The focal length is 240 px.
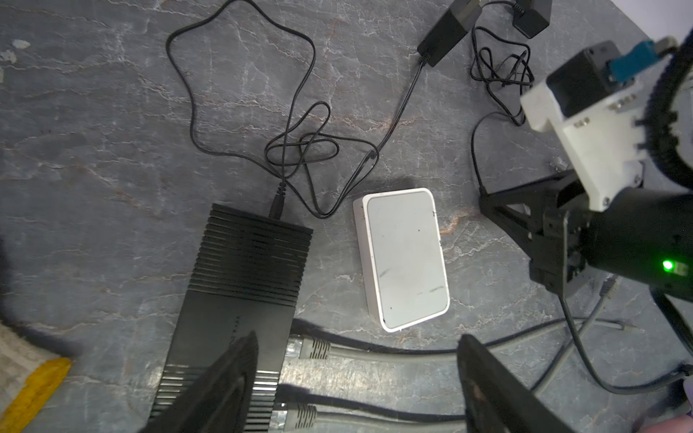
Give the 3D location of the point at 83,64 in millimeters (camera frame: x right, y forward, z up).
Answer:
(-172, 156, 89)

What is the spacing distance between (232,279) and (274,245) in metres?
0.03

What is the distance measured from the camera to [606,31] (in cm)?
40.7

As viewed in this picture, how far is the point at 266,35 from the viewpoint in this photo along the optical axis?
0.20 metres

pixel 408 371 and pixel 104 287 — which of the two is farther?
pixel 408 371

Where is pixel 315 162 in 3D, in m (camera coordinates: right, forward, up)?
(-0.029, 0.201, 0.039)

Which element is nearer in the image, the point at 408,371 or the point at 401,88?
the point at 408,371

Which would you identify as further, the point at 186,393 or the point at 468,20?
the point at 468,20

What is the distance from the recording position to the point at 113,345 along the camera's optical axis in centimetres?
14.8

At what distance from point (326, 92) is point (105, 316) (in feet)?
0.70

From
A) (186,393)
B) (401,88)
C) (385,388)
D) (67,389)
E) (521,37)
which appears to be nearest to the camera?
(186,393)

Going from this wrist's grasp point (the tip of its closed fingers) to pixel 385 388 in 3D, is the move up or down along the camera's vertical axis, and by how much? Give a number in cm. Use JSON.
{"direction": "down", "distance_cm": 9.0}

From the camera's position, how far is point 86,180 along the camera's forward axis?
0.15 meters

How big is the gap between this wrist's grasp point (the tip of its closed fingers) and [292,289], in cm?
8.2

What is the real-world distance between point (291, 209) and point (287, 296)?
64 mm

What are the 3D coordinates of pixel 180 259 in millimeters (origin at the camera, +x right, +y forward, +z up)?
(-115, 165, -30)

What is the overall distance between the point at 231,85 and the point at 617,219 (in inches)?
10.98

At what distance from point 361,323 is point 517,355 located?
0.19m

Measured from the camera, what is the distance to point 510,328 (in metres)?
0.27

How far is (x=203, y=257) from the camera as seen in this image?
0.15m

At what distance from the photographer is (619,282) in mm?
321

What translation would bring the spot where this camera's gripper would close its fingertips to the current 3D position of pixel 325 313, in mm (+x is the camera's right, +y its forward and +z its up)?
(-20, 104, -26)

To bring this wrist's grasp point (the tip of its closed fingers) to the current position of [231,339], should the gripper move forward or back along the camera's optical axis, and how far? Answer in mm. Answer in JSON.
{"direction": "forward", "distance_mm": 55}

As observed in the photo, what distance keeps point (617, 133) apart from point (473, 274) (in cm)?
15.4

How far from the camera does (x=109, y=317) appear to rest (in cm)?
14.9

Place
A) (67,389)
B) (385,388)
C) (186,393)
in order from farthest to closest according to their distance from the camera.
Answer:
(385,388)
(67,389)
(186,393)

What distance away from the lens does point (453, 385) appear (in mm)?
234
